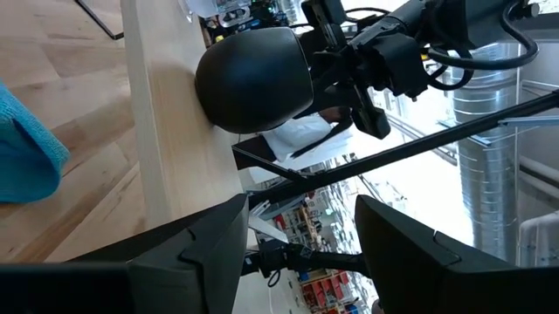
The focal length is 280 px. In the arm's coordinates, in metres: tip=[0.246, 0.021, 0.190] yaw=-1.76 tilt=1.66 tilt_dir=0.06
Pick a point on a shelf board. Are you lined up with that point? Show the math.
Shelf board: at (166, 113)
Going straight down, the gripper lands: left of the image
Offset right in the image ≈ -0.068 m, ignoring height (the point only appears right of the landing spot because of the viewpoint)
Offset up in the image ≈ 0.078 m
Image right, in the arm's axes = (cos(yaw), sin(yaw)) = (cos(-1.76), sin(-1.76)) = (-0.188, -0.982)
Image up, in the arm's axes = (-sin(yaw), cos(yaw)) = (0.982, -0.188)
Move = offset right × image right + offset up × image up = -0.068 × (-0.188, -0.982) + 0.078 × (0.982, -0.188) = (0.089, 0.052) m
New position = tip + move = (0.246, 0.021) + (0.089, 0.052) = (0.335, 0.073) m
Length of the move = √(0.089² + 0.052²) = 0.103 m
Lined up (within 0.02 m)? 0.103 ≥ 0.02, so no
